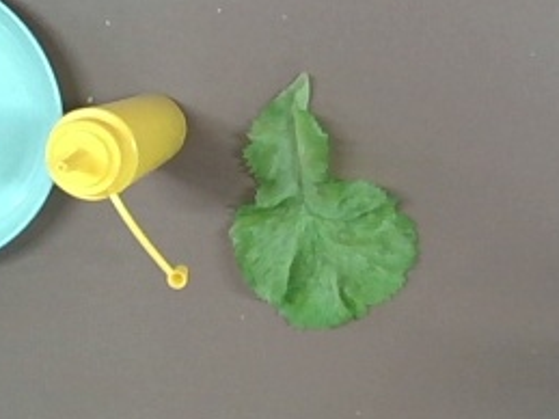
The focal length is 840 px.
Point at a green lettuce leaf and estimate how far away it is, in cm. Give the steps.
Pixel: (326, 247)
Endpoints: (248, 140), (370, 308)
Span in the image = sqrt((370 - 248)**2 + (308 - 140)**2) = 208 px
True span ~ 14.1 cm
Depth = focal length * true span / span in the image = 840 * 14.1 / 208 = 56.9 cm
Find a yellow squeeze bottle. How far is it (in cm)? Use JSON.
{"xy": [102, 145], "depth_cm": 41.3}
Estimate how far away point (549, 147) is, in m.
0.56
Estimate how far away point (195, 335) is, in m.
0.58
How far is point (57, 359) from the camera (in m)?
0.59
